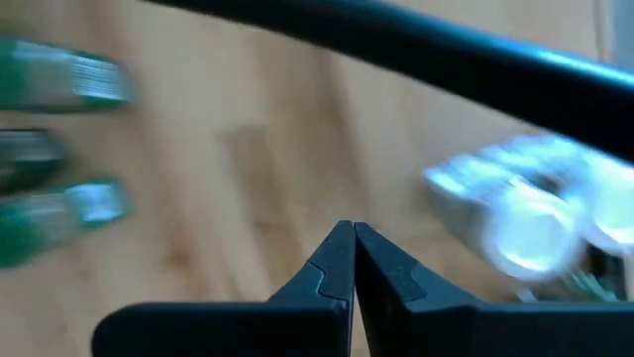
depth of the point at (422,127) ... 259 millimetres
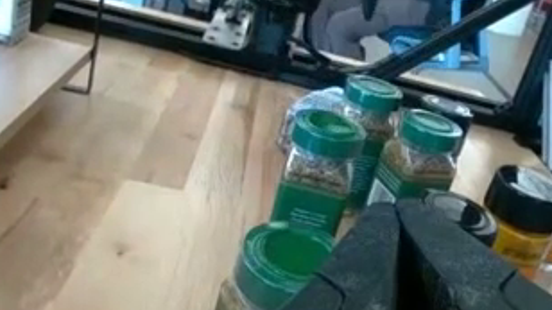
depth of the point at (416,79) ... 817 millimetres
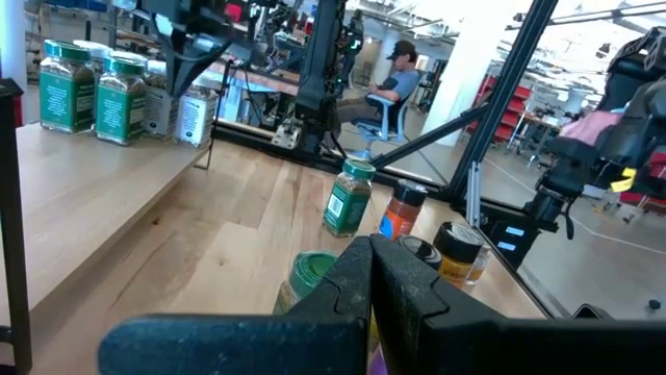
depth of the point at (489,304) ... 441 millimetres
